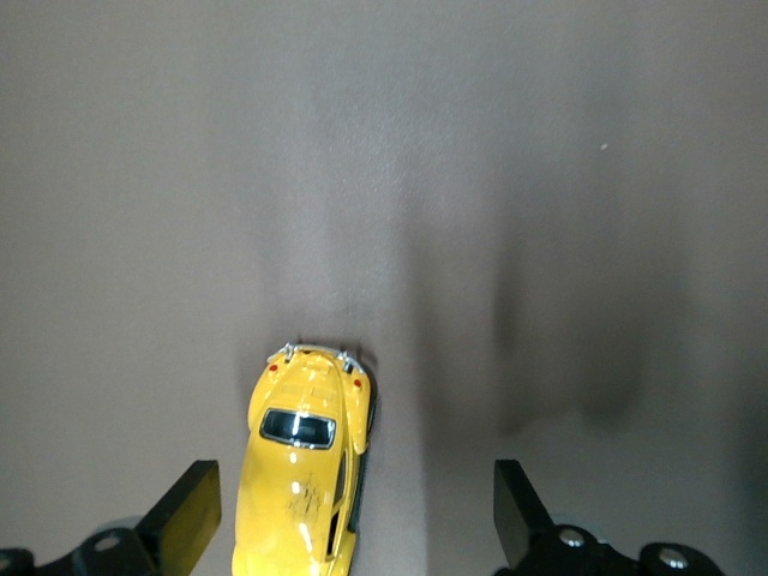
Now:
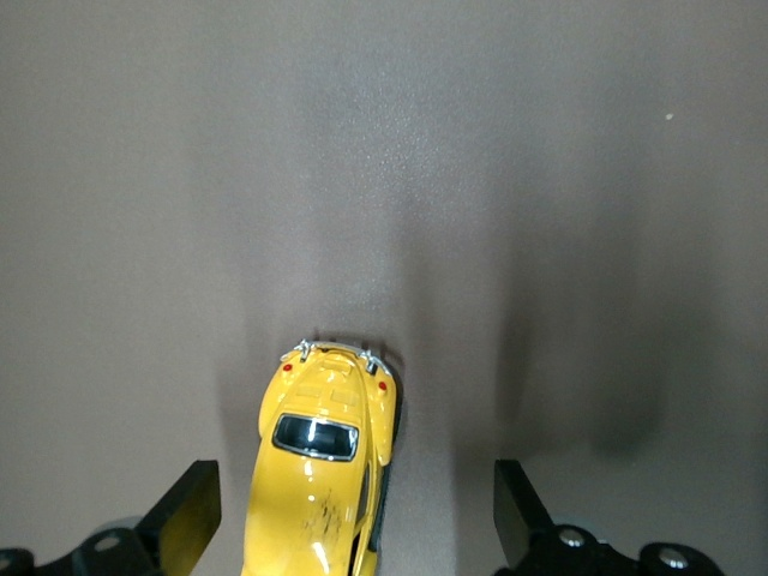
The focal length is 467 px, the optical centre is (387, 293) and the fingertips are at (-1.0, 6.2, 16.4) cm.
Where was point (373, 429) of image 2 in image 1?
[349, 421]
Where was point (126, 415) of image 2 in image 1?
[129, 412]
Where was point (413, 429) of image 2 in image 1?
[387, 420]
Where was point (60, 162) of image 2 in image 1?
[69, 164]
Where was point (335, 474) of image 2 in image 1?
[315, 461]
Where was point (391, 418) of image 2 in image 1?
[366, 411]
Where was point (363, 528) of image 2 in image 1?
[340, 509]
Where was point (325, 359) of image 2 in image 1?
[307, 360]
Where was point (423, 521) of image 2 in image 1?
[396, 504]
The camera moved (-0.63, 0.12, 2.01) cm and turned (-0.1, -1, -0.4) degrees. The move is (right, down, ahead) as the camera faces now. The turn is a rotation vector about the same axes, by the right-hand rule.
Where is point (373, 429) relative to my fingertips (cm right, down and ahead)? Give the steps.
Match in image 1: (349, 421)
Lens distortion: small
Corrected for the turn = (349, 421) rotated by (0.1, 1, 0.4) degrees = (356, 420)
Shift in x = 356 - 373 = -17 px
Pixels from centre = 356 - 387 = -31 px
Depth = (focal length * move right - pixels from centre * move ahead) / shift = (467 * (-0.63) - (-31) * 2.01) / (-17) = (-294.21 - (-62.31)) / (-17) = -231.9 / (-17) = 13.6 cm
Right of the camera = (x - centre x) * depth / focal length = (373 - 387) * 13.6 / 467 = -0.4 cm
Down from the camera = (y - centre y) * depth / focal length = (429 - 293) * 13.6 / 467 = 4.0 cm
From the fingertips = (right, down, depth) - fingertips = (-0.4, 4.0, 13.6) - (-1.0, 6.2, 16.4) = (0.6, -2.2, -2.8) cm
Is that point where the fingertips would close? no
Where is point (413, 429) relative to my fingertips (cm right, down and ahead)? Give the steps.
Match in image 1: (387, 420)
Lens distortion: small
Corrected for the turn = (387, 420) rotated by (0.1, 1, 0.4) degrees = (394, 419)
Shift in x = 394 - 413 = -19 px
Pixels from centre = 394 - 387 = 7 px
Depth = (focal length * move right - pixels from centre * move ahead) / shift = (467 * (-0.63) - 7 * 2.01) / (-19) = (-294.21 - 14.07) / (-19) = -308.28 / (-19) = 16.2 cm
Right of the camera = (x - centre x) * depth / focal length = (413 - 387) * 16.2 / 467 = 0.9 cm
Down from the camera = (y - centre y) * depth / focal length = (429 - 293) * 16.2 / 467 = 4.7 cm
From the fingertips = (right, down, depth) - fingertips = (0.9, 4.7, 16.2) - (-1.0, 6.2, 16.4) = (1.9, -1.5, -0.2) cm
Is that point where the fingertips would close? maybe
